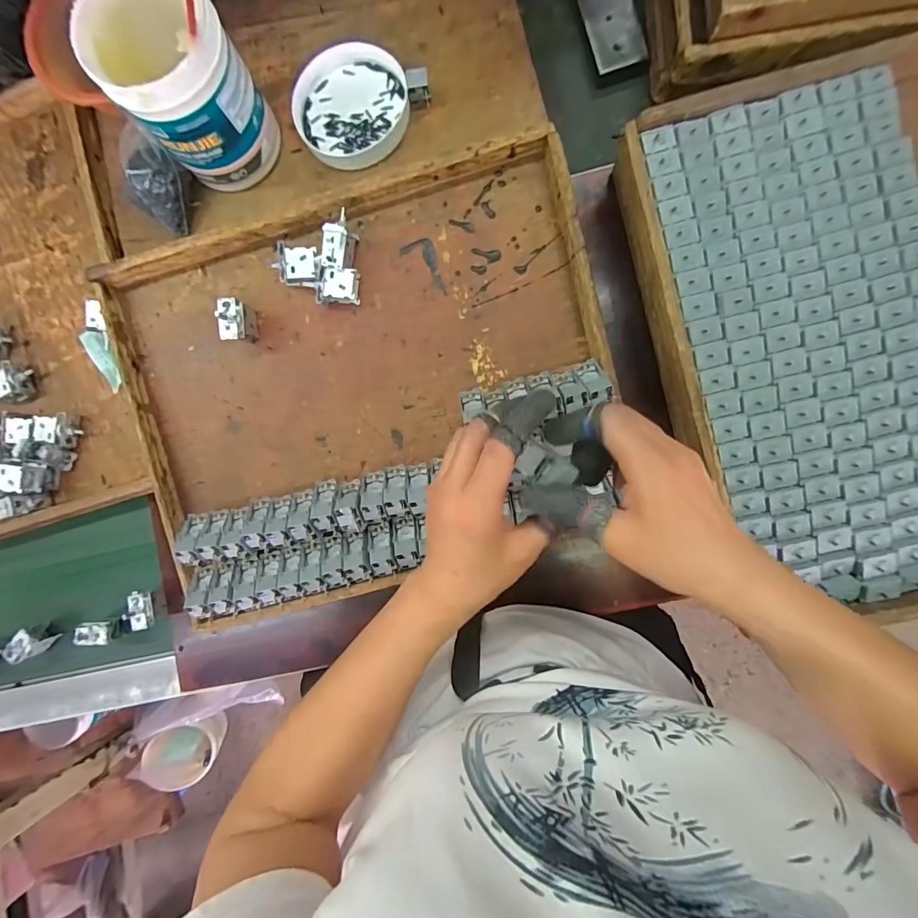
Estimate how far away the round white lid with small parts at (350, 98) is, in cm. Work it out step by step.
Edge pixels: (350, 41), (350, 171)
Actual size ≈ 14.2 cm
Size in the image = 171 - 41 = 130 px
Focal length ≈ 440 px
Depth = focal length × actual size / size in the image = 440 × 14.2 / 130 = 48.1 cm
